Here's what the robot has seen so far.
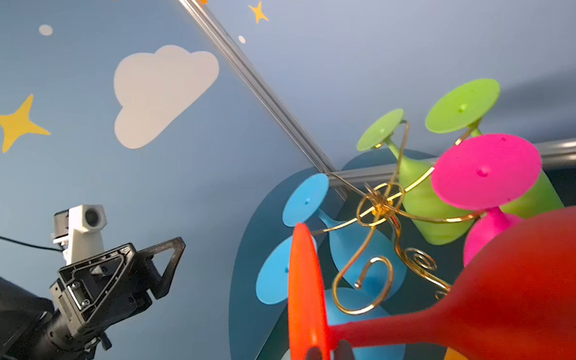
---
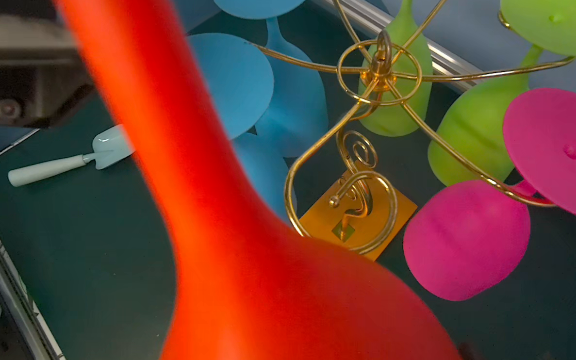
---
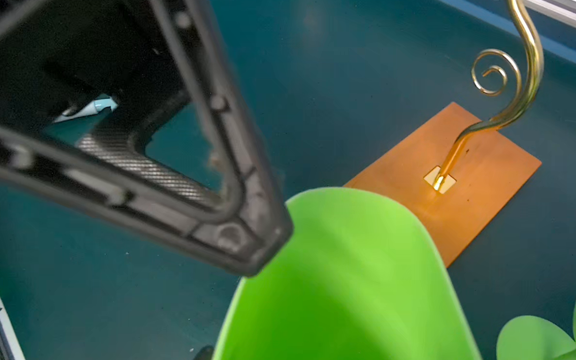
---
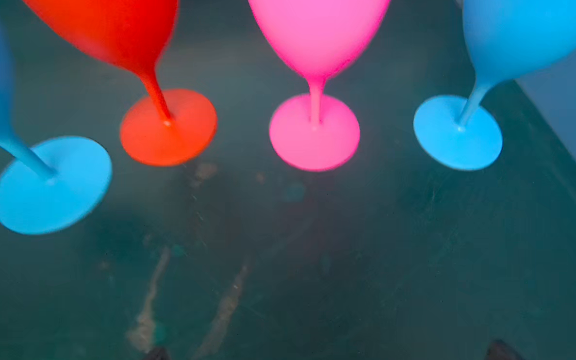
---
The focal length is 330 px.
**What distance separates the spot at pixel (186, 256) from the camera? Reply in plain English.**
Relative to the camera, the spot at pixel (186, 256) sits at a depth of 221 millimeters.

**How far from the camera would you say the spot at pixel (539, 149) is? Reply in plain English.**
The spot at pixel (539, 149) lies at roughly 255 millimeters from the camera.

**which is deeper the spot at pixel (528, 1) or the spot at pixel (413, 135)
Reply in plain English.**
Ranking the spot at pixel (528, 1) and the spot at pixel (413, 135) by depth, the farther comes out as the spot at pixel (413, 135).

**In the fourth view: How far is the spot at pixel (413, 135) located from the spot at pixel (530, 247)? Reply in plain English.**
Between the spot at pixel (413, 135) and the spot at pixel (530, 247), the distance is 115 millimeters.

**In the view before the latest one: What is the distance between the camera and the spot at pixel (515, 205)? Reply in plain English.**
The range from the camera to the spot at pixel (515, 205) is 328 millimeters.

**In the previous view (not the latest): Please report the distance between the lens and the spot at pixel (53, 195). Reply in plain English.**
The spot at pixel (53, 195) is at a depth of 61 millimeters.

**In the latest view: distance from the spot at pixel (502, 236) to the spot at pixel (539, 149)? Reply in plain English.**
A straight line from the spot at pixel (502, 236) to the spot at pixel (539, 149) would be 94 millimeters long.

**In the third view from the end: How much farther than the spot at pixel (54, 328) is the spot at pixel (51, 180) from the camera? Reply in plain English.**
The depth of the spot at pixel (51, 180) exceeds that of the spot at pixel (54, 328) by 110 millimeters.

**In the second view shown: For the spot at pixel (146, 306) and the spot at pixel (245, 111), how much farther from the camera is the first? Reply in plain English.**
The front-to-back separation from the spot at pixel (245, 111) back to the spot at pixel (146, 306) is 305 millimeters.

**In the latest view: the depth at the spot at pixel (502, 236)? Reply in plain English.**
The z-distance from the camera to the spot at pixel (502, 236) is 218 millimeters.

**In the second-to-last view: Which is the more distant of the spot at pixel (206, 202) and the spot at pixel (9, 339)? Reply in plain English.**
Looking at the spot at pixel (206, 202) and the spot at pixel (9, 339), the one further back is the spot at pixel (9, 339).

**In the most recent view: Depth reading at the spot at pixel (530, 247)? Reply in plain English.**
The spot at pixel (530, 247) appears at a camera distance of 214 millimeters.

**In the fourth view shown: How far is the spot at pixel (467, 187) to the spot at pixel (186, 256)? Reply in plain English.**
The spot at pixel (467, 187) and the spot at pixel (186, 256) are 209 millimeters apart.

